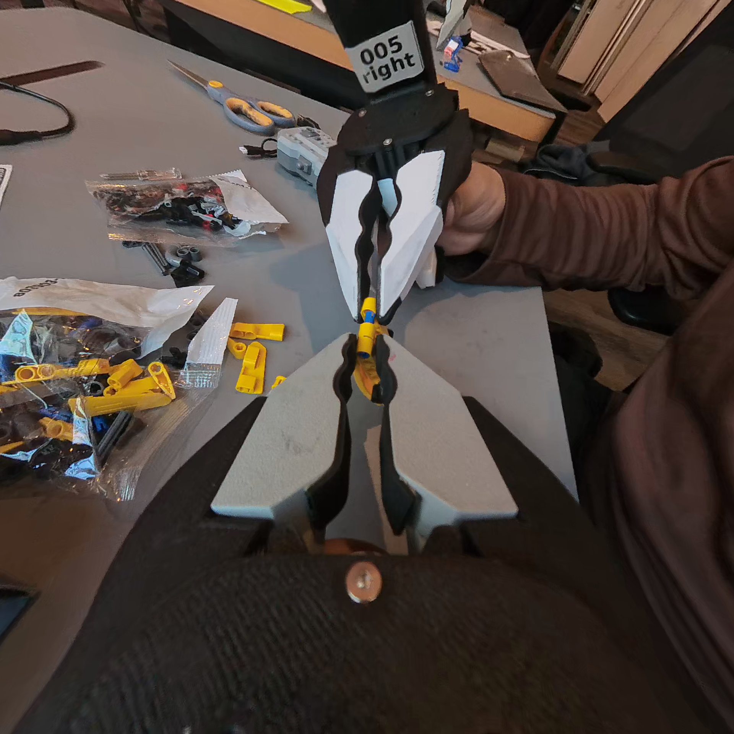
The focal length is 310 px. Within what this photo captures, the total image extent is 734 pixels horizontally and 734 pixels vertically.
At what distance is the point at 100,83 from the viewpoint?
0.356 meters

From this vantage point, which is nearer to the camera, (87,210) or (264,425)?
(264,425)

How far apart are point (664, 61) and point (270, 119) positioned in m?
6.275

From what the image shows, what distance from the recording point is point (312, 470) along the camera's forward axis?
0.238ft

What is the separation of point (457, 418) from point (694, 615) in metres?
0.248

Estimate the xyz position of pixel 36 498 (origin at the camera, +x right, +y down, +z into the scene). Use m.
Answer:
(-0.143, 0.057, 0.134)

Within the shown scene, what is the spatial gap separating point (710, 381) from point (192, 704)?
33.4 cm

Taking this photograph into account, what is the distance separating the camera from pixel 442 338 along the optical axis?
0.251m

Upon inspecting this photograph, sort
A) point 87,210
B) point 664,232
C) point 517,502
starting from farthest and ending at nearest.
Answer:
point 664,232
point 87,210
point 517,502

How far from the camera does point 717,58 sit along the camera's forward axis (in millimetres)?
794

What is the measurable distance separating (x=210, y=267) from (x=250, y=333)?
7.7 cm

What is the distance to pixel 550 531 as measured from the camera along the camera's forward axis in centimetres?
6.1

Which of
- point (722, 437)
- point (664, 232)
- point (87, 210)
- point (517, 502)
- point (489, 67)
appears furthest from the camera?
point (489, 67)

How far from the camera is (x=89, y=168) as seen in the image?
268 mm

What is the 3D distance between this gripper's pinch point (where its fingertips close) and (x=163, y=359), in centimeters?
12.1

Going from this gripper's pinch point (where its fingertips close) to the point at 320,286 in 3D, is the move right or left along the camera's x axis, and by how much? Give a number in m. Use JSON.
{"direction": "left", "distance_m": 0.038}

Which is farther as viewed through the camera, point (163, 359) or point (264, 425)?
point (163, 359)

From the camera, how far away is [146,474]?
0.488 feet

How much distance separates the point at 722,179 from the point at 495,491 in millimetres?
376

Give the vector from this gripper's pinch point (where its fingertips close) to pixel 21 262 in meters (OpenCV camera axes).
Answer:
(-0.222, -0.052, 0.046)

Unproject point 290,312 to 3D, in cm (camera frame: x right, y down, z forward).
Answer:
(-5.7, -4.0, 22.8)

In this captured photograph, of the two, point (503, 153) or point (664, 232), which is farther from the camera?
point (503, 153)

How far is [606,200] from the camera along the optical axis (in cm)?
28.9

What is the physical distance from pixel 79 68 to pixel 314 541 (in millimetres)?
583

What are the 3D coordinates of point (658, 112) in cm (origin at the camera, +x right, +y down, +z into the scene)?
(83.0, -72.3, 87.6)

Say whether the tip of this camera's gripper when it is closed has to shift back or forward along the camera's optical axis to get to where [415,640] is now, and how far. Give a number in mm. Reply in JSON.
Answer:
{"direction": "back", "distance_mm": 109}

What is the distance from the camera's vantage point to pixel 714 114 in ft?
2.507
